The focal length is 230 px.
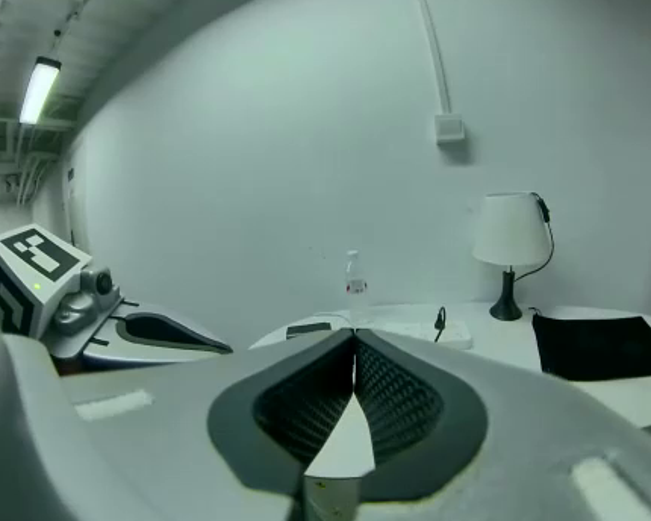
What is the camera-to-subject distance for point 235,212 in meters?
0.936

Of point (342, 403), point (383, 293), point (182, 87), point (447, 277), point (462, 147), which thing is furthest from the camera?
point (182, 87)

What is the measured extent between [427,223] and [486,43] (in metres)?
0.658

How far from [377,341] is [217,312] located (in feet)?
3.957

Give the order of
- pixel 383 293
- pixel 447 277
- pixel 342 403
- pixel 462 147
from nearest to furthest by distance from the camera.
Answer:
pixel 342 403 → pixel 462 147 → pixel 447 277 → pixel 383 293

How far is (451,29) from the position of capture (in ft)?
1.472

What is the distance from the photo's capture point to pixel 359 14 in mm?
539

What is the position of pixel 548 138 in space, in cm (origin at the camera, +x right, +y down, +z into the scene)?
(69.2, -35.7, 44.6)

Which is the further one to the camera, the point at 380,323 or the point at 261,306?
the point at 261,306

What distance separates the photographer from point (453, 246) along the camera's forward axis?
25.93 inches

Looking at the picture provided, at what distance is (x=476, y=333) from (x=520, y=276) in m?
0.271

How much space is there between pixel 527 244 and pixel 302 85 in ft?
2.895

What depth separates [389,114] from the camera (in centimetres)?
61.8

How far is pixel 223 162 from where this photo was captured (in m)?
0.901

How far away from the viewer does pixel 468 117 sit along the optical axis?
1.736 ft

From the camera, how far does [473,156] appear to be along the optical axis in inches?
22.08

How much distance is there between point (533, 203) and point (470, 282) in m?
0.337

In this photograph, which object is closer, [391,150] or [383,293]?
[391,150]

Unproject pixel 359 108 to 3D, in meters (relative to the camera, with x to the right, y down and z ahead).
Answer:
(0.102, -0.500, 0.646)

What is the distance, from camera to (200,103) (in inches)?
34.75

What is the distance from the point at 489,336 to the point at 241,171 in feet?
3.343

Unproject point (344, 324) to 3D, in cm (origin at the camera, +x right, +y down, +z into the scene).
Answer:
(5.5, 19.8, 70.4)
